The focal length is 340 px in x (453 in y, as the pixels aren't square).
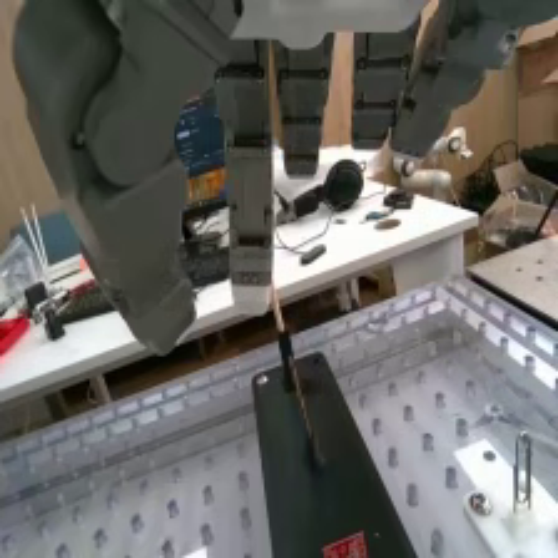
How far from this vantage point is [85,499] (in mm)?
258

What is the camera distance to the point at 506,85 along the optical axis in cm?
284.3

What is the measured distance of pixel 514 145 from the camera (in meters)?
2.943

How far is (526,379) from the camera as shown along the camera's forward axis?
0.243 metres

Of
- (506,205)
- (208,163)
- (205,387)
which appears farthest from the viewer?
(506,205)

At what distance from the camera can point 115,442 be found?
0.303 metres

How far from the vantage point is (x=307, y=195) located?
98.1cm

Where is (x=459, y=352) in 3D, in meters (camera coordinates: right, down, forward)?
(0.149, 0.047, 0.285)

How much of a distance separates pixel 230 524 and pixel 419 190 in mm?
2635

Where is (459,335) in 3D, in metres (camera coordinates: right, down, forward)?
(0.159, 0.039, 0.304)

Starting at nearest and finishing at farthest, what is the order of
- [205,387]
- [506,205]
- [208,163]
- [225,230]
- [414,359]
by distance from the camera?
1. [414,359]
2. [205,387]
3. [208,163]
4. [225,230]
5. [506,205]

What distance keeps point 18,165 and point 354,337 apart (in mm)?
2868

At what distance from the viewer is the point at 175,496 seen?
0.239 metres

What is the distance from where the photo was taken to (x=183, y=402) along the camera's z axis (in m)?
0.327

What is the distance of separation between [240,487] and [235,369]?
0.406 ft

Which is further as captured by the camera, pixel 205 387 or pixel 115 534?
pixel 205 387

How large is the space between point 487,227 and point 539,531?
2.081 metres

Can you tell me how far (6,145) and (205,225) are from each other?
6.803 feet

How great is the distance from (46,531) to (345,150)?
103.7 cm

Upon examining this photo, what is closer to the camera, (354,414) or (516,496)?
(516,496)

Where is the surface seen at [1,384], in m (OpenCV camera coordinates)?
(-0.509, 0.146, 0.612)

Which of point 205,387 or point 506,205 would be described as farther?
point 506,205

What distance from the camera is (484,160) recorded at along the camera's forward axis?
9.513 feet
